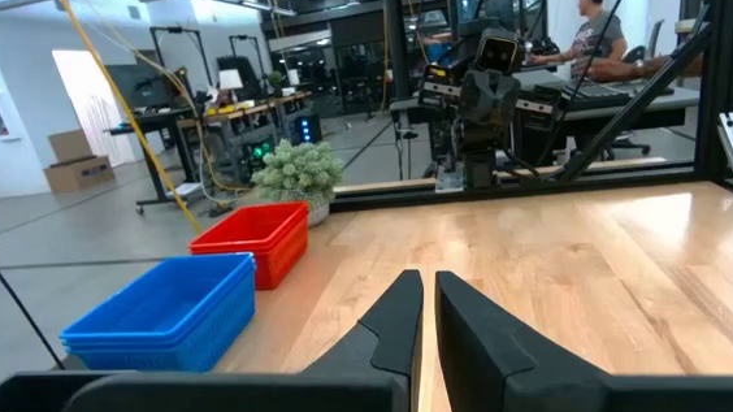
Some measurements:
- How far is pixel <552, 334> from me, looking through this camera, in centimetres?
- 36.4 centimetres
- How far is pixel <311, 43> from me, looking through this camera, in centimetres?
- 488.1 centimetres
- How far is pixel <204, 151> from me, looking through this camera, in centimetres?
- 387.5 centimetres
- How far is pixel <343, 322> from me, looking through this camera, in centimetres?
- 44.2 centimetres
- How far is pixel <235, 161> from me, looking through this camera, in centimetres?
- 401.1 centimetres
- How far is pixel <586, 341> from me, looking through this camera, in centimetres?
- 34.8 centimetres
